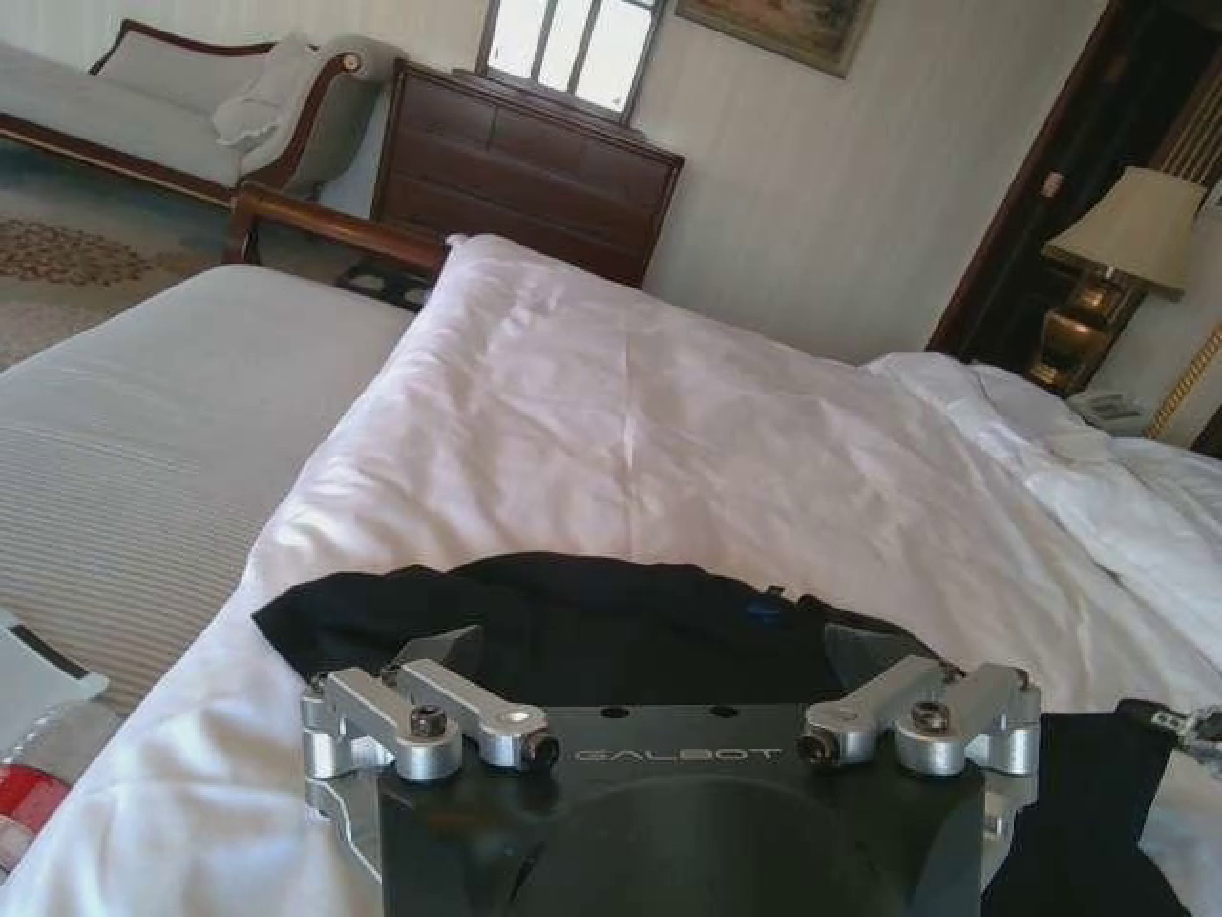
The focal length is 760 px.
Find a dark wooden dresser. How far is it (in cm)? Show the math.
Pixel: (482, 157)
Edge pixels: (387, 138), (664, 209)
Apparent size = √((664 - 387)² + (209 - 138)²) = 286 px
Real size ≈ 113.1 cm
Depth = focal length · real size / apparent size = 760 · 113.1 / 286 = 300.5 cm
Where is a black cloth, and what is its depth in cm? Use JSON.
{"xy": [583, 631], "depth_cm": 57.3}
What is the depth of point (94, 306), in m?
2.18
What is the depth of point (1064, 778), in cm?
55.8
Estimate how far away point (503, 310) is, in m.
1.29
